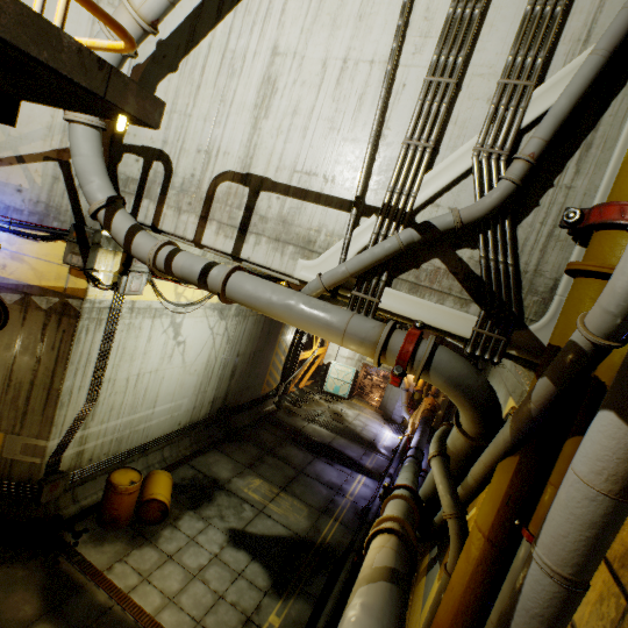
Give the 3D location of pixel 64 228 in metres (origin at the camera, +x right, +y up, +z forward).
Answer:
(-5.02, 1.72, 7.37)

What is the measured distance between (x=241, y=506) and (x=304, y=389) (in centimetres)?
1176

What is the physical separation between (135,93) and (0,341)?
7.40 metres

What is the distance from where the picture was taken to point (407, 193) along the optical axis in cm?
504

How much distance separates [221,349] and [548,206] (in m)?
10.8

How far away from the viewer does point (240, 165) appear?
6.16 meters

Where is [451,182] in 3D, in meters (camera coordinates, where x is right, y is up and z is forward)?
(1.81, 1.74, 4.88)

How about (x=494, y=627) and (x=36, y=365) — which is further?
(x=36, y=365)

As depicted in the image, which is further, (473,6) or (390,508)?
(390,508)

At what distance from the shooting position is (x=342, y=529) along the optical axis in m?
11.7

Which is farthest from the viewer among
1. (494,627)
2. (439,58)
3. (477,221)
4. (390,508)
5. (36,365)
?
(36,365)

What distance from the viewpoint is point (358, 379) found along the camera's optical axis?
25.1m

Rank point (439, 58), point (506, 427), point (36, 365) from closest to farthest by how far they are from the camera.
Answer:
point (506, 427) → point (439, 58) → point (36, 365)

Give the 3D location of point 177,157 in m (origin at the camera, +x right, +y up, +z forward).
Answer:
(-2.48, 2.84, 6.65)

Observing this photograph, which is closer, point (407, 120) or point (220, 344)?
point (407, 120)

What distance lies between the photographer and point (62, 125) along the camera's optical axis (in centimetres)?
700

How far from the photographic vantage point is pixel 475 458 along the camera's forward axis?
215 inches

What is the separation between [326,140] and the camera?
5.60m

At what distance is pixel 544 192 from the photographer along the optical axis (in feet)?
15.0

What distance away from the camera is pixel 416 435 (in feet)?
48.8

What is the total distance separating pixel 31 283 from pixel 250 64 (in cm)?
600

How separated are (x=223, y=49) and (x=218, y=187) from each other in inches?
93.3

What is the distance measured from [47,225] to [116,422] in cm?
526
